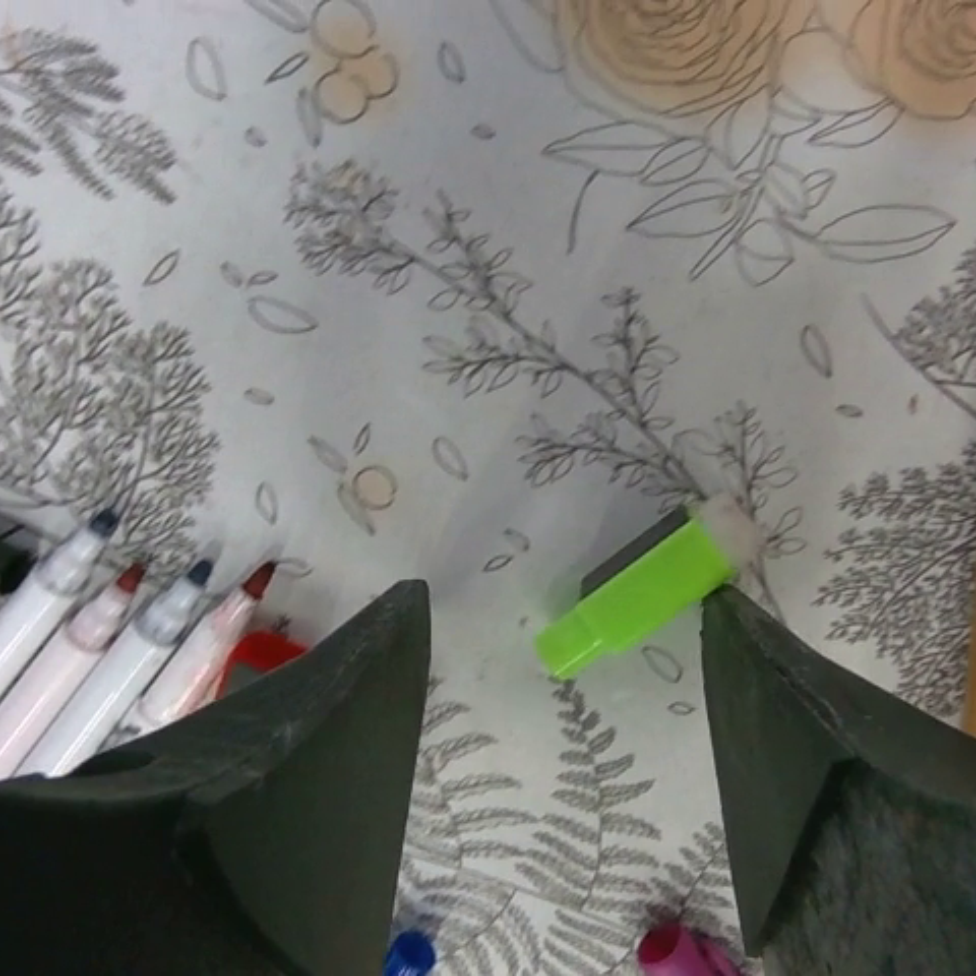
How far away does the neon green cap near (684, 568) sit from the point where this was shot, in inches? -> approximately 5.7 inches
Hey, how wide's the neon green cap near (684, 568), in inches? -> approximately 0.4 inches
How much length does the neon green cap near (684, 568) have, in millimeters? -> approximately 36 millimeters
